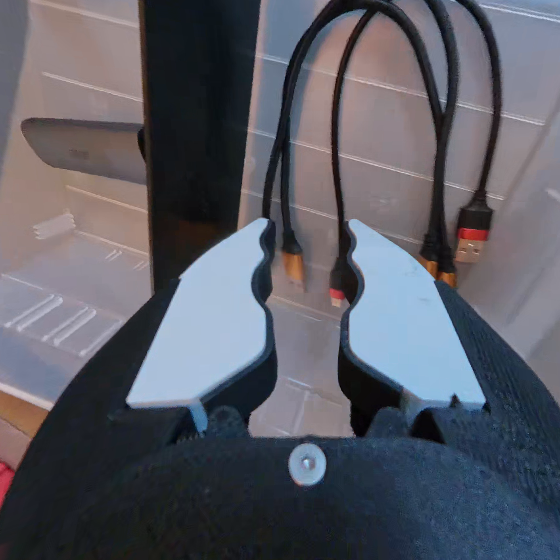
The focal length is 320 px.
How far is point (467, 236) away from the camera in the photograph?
14.6 centimetres

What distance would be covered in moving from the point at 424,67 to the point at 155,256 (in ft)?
0.43

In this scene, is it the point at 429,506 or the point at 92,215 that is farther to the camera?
the point at 92,215

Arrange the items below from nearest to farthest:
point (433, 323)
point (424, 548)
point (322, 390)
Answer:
1. point (424, 548)
2. point (433, 323)
3. point (322, 390)

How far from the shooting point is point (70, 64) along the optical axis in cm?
17.6

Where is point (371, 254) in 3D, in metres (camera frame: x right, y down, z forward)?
(0.030, -0.009, 0.102)

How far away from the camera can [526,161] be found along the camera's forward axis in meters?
0.13

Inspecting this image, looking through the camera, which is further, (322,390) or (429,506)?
(322,390)

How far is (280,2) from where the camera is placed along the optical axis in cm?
12.7

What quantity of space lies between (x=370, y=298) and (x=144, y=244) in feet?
0.62

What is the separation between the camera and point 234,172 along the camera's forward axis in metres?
0.17

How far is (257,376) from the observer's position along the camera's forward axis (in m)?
0.07

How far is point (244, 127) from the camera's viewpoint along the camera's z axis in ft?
0.51

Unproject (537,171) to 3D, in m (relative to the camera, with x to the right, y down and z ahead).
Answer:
(0.118, -0.050, 0.130)

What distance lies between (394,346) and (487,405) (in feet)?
0.07

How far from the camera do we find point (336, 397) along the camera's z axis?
182mm

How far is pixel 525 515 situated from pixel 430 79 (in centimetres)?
14.0
